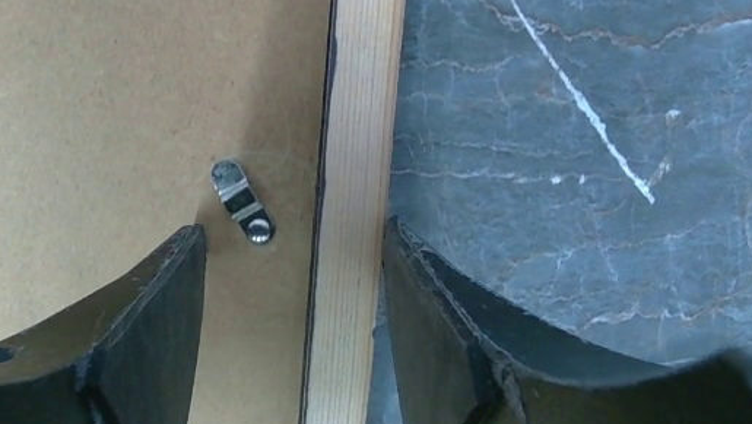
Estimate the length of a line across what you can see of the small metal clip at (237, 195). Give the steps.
Physical size: about 2.3 cm
Opposite edges: (219, 161), (264, 243)
Apparent size = sqrt((264 - 219)^2 + (243 - 161)^2) = 94 px
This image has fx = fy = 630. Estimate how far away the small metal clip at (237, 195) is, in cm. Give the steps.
Depth = focal length * physical size / apparent size = 630 * 2.3 / 94 = 15.4 cm
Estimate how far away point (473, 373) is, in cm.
7.1
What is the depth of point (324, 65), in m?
0.156
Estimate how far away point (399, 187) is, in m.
0.164
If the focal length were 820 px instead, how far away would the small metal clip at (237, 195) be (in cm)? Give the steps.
Depth = focal length * physical size / apparent size = 820 * 2.3 / 94 = 20.1 cm
